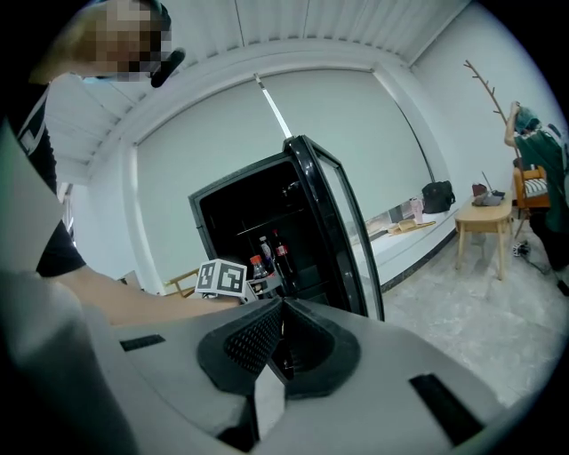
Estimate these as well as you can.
1. Which is the more distant of pixel [281, 291] and pixel [220, 275]?
The more distant is pixel [281, 291].
2. Compare the depth of pixel [187, 220] and pixel [349, 221]; which is closer to the camera?
Pixel [349, 221] is closer.
3. How far into the scene is pixel [177, 153], counting from the camera?
Close to 104.7 cm.
4. So how far away from us is pixel [200, 129] in this picture?
Pixel [200, 129] sits about 104.3 cm away.
5. What's the as-the-crow-flies distance from pixel [177, 153] to pixel [220, 275]?
Around 155.2 cm, point to point.
6. Work out how far pixel [180, 238] is from the camera's viewpoint.
108.4 cm from the camera.
